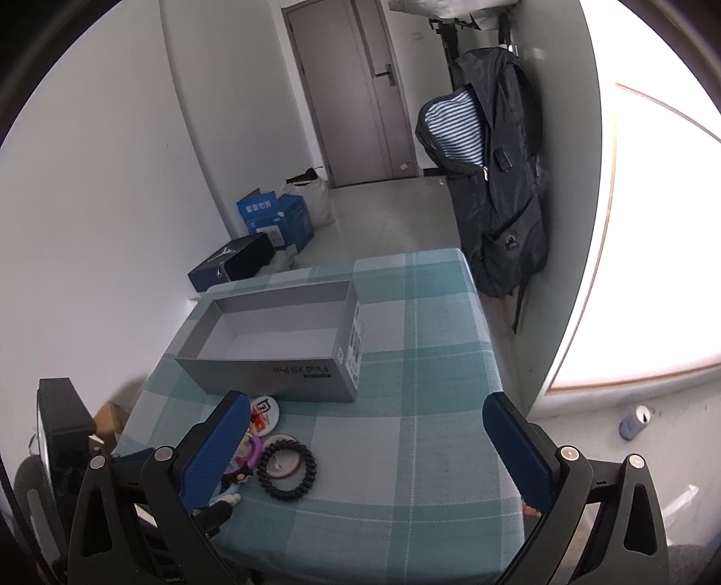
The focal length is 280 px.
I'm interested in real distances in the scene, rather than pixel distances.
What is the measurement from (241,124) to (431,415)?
185.3 cm

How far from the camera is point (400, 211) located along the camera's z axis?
5.468ft

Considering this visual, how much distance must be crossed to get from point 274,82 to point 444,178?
1.641 meters

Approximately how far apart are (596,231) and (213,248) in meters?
1.447

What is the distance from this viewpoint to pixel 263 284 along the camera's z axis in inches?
16.67

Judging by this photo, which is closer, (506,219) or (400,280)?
(400,280)

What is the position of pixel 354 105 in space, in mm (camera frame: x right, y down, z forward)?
(-121, -1789, 1914)

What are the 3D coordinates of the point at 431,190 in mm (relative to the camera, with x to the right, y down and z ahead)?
(467, -909, 1897)

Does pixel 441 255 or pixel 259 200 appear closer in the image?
pixel 441 255

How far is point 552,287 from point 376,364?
0.374 m

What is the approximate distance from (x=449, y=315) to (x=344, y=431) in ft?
0.524

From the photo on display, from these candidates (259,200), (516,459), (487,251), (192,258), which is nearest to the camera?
(516,459)

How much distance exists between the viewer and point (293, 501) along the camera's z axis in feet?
0.571

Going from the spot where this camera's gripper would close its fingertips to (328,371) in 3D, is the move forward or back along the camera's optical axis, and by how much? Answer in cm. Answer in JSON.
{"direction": "forward", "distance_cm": 7.7}

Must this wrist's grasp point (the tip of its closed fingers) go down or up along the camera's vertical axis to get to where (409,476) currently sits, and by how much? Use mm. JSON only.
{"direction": "down", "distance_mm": 82}

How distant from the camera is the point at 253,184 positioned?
1.502m

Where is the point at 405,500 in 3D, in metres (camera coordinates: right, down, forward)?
(0.026, 0.132, 0.161)

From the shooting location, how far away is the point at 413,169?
2224mm

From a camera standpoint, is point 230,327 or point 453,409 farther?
point 230,327

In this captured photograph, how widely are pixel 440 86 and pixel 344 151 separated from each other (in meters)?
1.054

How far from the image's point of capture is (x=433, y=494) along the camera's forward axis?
0.523 ft

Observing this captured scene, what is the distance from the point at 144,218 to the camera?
80.8 centimetres

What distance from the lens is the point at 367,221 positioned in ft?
5.373

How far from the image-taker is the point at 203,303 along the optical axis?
0.429 m

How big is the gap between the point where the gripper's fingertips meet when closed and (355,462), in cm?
10.3

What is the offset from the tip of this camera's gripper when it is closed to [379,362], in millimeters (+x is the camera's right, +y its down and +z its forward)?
(9, 12, 133)

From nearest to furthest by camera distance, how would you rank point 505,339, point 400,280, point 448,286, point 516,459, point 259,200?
point 516,459 < point 448,286 < point 400,280 < point 505,339 < point 259,200
